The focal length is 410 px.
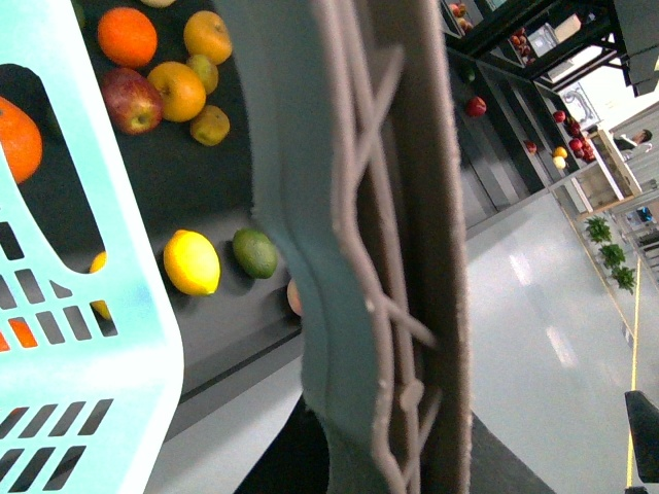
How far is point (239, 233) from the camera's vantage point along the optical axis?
1.914ft

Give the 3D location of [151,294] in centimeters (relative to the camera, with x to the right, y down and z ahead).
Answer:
(-9.7, 2.3, 22.4)

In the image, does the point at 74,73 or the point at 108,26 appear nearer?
the point at 74,73

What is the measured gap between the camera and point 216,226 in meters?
0.593

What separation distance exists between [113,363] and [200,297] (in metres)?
0.295

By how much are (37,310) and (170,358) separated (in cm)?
8.6

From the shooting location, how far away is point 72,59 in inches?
7.42

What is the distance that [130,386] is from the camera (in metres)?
0.233

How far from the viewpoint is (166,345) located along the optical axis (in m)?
0.235

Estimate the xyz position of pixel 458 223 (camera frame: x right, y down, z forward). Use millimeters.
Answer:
(24, -5, 75)

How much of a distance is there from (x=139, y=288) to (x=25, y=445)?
0.108m

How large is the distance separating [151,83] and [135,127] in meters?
0.061

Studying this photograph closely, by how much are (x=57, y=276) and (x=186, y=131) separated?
0.439 metres

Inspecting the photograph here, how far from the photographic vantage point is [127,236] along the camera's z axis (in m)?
0.210

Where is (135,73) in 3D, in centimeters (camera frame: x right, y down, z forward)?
(-23.9, -22.1, 50.5)

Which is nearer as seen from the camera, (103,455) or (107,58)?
(103,455)

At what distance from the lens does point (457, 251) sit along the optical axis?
75mm

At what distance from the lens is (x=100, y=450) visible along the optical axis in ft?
0.671

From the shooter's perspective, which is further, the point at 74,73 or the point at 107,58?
the point at 107,58

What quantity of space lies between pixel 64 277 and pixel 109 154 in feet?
0.261

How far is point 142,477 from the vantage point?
193 mm
